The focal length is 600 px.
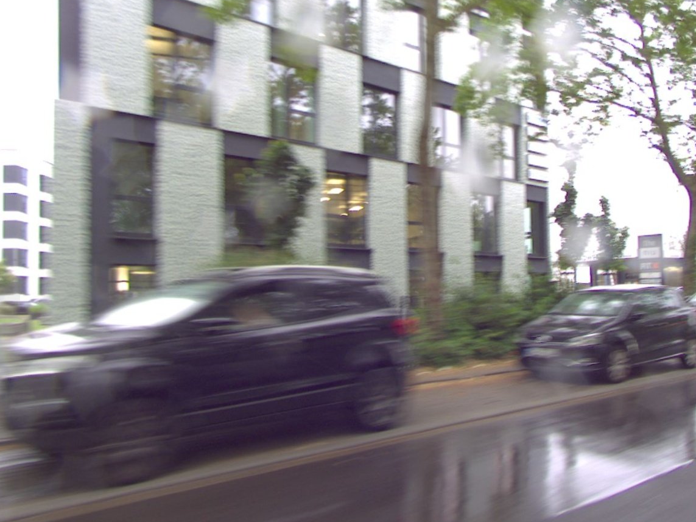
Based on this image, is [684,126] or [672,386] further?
[684,126]

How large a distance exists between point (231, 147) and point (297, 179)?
14.2ft

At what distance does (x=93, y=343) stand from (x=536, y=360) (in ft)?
22.2

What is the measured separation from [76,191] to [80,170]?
0.58 meters

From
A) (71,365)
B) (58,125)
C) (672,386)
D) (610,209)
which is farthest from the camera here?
(610,209)

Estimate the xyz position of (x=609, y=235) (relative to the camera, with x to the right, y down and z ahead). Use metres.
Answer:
(12.29, -1.17, 27.84)

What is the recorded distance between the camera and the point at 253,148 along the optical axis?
67.3ft

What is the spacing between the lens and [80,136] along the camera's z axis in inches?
676

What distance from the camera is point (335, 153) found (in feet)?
74.0

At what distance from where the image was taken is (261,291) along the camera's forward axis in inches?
227

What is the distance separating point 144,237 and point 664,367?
14.3 metres

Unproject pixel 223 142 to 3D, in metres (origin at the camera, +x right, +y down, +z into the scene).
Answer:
(-4.01, -3.68, 19.88)

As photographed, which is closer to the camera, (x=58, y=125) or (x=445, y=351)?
(x=445, y=351)

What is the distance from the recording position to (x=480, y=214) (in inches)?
1205

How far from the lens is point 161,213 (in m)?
18.4

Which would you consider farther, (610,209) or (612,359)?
(610,209)

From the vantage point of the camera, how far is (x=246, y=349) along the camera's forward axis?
5.11 meters

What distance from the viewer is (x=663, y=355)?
9494 millimetres

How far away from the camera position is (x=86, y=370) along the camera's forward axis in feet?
14.5

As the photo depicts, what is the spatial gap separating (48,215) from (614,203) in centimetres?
2334

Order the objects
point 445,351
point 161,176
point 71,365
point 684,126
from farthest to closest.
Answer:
point 684,126 > point 161,176 > point 445,351 > point 71,365

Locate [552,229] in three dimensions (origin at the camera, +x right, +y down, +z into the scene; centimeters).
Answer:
(1053, -153, 3064)

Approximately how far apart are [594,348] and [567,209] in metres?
17.9
